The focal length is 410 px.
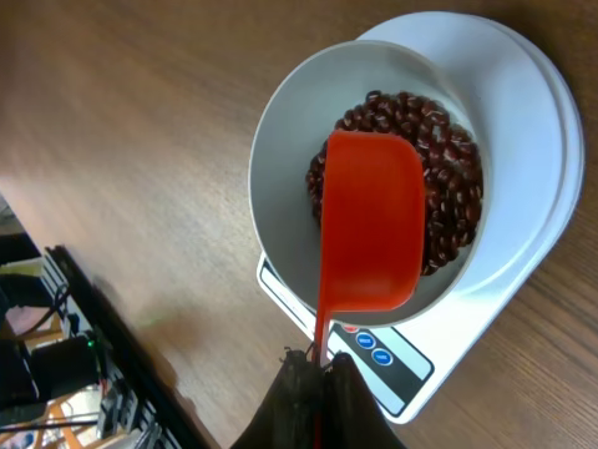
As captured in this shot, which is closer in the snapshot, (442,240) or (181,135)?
(442,240)

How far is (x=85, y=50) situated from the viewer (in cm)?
50.7

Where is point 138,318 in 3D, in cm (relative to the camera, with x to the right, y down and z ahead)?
(-18.9, 11.1, 49.2)

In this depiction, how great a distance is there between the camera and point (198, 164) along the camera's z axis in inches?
15.00

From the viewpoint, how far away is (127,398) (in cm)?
47.1

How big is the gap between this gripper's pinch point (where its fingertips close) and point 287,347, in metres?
0.24

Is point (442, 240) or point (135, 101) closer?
point (442, 240)

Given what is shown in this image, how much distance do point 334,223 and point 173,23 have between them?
0.36 metres

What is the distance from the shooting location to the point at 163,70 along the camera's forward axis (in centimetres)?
40.3

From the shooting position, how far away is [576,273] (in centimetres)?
18.9

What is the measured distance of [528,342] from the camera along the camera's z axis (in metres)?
0.21

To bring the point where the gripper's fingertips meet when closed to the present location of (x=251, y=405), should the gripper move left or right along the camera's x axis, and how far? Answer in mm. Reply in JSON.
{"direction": "left", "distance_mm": 49}

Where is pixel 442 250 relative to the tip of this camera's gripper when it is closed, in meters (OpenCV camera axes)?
(0.062, -0.023, 0.092)

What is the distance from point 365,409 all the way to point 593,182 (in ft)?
0.59

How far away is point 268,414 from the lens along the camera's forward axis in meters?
0.07

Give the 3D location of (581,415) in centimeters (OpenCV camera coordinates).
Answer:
(14.3, 9.7, 19.4)

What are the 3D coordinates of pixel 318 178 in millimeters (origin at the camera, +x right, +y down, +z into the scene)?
(11, -25, 222)

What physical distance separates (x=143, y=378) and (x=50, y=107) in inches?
15.85

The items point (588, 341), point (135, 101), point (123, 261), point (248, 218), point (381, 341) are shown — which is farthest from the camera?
point (123, 261)

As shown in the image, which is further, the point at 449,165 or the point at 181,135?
the point at 181,135

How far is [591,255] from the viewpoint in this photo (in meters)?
0.18

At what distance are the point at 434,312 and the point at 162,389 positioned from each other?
37.4 centimetres

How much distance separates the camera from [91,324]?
52.3 cm

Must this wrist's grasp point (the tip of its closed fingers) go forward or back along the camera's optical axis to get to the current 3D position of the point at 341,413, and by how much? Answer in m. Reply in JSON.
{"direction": "back", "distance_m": 0.031}

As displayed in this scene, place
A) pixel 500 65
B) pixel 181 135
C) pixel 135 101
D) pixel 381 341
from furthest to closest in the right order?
pixel 135 101 → pixel 181 135 → pixel 381 341 → pixel 500 65

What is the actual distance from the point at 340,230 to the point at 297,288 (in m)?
0.11

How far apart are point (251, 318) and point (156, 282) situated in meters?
0.15
